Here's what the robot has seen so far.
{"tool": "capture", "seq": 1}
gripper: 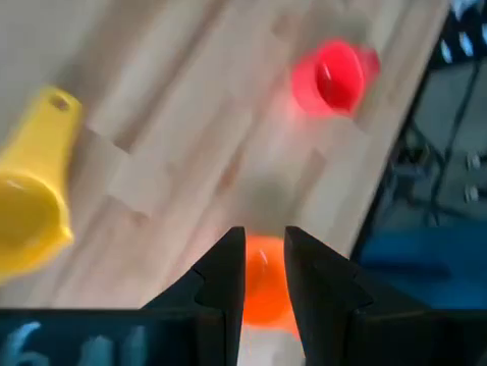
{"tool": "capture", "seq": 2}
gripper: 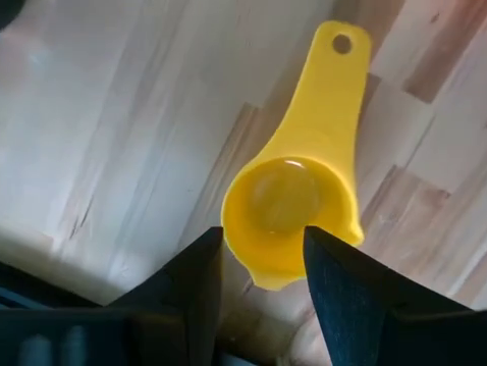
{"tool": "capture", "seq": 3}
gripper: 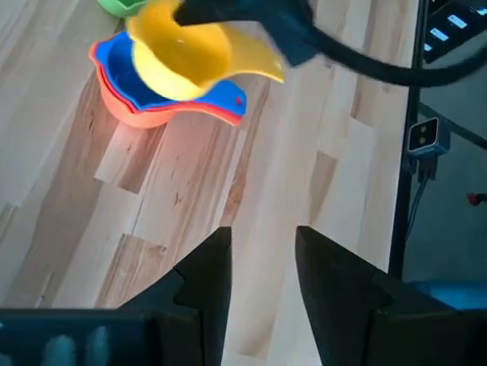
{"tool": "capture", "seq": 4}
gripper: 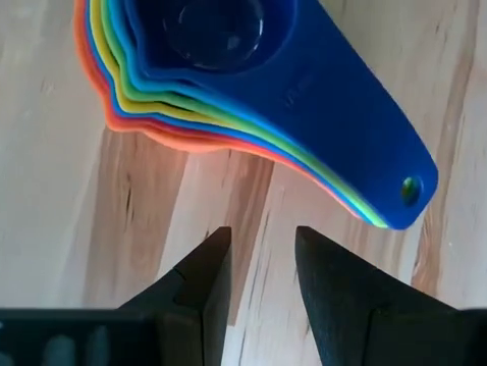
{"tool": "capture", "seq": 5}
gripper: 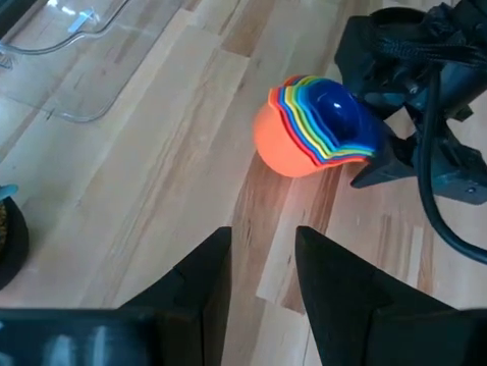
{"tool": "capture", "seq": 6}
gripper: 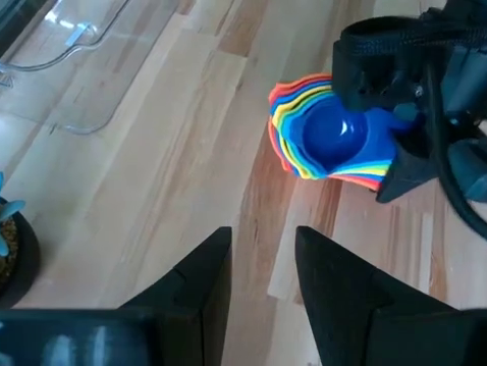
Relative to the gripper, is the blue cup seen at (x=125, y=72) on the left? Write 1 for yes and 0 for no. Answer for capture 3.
1
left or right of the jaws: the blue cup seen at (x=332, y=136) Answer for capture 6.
right
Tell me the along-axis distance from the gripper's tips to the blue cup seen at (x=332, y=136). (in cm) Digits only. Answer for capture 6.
15.8
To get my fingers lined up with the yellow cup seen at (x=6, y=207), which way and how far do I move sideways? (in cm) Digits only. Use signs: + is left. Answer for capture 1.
+18.7
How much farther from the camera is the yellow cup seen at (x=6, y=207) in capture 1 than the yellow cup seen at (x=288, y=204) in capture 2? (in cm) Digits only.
4.1
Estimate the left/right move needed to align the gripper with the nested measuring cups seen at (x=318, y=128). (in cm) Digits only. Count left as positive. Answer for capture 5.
-5.1
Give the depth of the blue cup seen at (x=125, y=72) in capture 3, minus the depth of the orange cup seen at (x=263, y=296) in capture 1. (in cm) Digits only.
-6.0
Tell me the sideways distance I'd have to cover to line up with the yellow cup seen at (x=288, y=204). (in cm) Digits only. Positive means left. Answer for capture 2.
-2.2
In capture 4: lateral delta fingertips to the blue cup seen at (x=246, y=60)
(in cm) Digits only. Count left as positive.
+0.7
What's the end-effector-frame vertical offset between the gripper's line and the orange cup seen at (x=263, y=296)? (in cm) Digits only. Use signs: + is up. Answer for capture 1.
-17.5
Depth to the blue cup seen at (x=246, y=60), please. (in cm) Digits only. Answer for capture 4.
10.3
